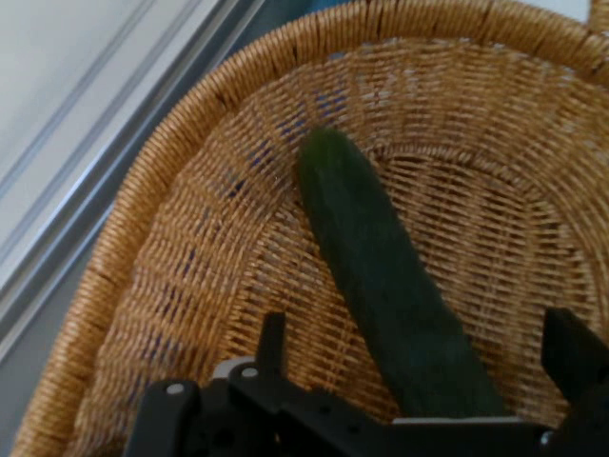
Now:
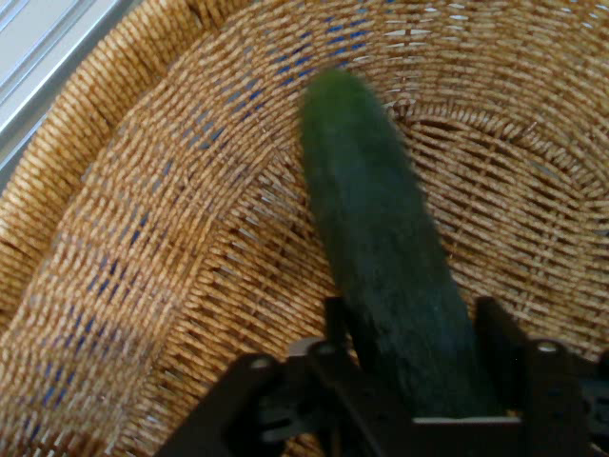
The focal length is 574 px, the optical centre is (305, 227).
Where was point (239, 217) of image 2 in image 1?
[263, 246]
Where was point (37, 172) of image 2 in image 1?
[121, 223]
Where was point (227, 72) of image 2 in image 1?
[245, 138]
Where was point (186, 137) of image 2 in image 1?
[218, 189]
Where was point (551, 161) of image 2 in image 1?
[497, 176]
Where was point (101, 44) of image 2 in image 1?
[158, 129]
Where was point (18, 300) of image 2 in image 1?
[110, 319]
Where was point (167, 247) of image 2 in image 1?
[211, 274]
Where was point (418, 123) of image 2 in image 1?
[392, 159]
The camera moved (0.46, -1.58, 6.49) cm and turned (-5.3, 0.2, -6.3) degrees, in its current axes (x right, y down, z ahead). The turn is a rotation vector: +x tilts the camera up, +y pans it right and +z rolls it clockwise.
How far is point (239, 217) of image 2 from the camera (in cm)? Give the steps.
Same point in image 1: (263, 246)
Lens distortion: small
With the camera's turn undone = (263, 246) rotated by (5.3, -0.2, 6.3) degrees = (262, 188)
Shift in y = 188 − 217 = -29 px
Pixels from centre = 188 − 227 = -39 px
Depth = (focal length × move down − pixels from centre × move ahead) ÷ shift = (574 × (-1.58) − (-39) × 6.49) ÷ (-29) = (-906.92 − (-253.11)) ÷ (-29) = -653.81 ÷ (-29) = 22.5 cm
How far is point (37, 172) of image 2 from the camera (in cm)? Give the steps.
Same point in image 1: (121, 223)
Lens distortion: small
With the camera's turn undone = (121, 223) rotated by (5.3, -0.2, 6.3) degrees = (122, 149)
Shift in x = 122 − 37 = 85 px
Pixels from centre = 122 − 305 = -183 px
Depth = (focal length × move right − pixels from centre × move ahead) ÷ shift = (574 × 0.46 − (-183) × 6.49) ÷ 85 = (264.04 − (-1187.67)) ÷ 85 = 1451.71 ÷ 85 = 17.1 cm
